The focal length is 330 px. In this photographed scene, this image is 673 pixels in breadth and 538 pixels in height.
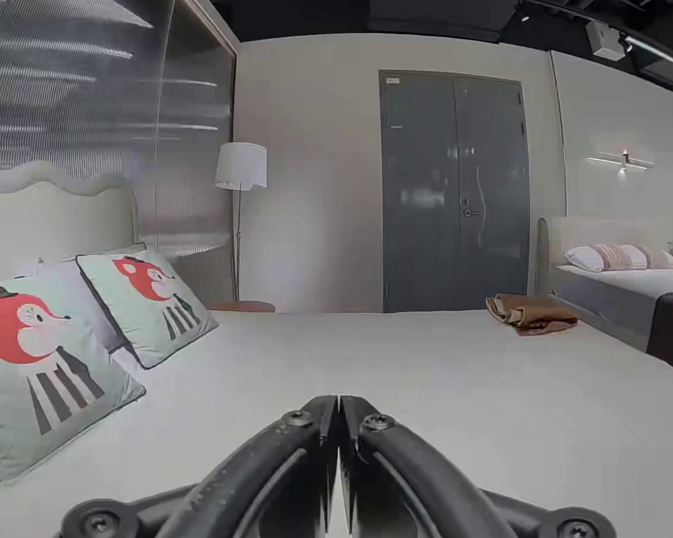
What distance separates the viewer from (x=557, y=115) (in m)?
2.573

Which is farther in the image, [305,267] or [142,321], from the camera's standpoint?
[305,267]

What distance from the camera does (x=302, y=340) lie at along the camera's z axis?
1.048 metres

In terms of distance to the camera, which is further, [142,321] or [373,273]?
[373,273]

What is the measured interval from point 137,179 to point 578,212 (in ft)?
12.243

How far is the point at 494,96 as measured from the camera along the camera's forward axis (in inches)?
102.80

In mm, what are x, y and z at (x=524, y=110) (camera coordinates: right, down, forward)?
(1840, -1557, 2605)

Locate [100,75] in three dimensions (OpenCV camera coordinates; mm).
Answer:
(-1115, -898, 1085)

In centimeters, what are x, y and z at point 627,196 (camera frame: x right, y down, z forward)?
(323.1, -78.8, 259.3)

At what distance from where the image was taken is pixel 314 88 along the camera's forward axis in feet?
8.929

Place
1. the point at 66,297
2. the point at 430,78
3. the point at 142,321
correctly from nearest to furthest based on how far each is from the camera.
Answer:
the point at 66,297
the point at 142,321
the point at 430,78

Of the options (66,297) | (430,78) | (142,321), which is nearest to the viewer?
(66,297)

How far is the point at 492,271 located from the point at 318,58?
8.630 ft

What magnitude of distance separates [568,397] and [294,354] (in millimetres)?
735

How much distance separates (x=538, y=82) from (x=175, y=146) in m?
3.377

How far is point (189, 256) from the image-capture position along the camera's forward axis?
2.124 m

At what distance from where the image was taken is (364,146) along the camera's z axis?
9.092 feet

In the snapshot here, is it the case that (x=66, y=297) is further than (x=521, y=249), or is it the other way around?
(x=521, y=249)

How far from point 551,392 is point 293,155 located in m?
2.723

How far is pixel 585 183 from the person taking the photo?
263.4cm

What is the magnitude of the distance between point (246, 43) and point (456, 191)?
8.360 ft

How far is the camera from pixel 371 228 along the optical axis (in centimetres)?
287.3

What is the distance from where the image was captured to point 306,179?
283.9 centimetres
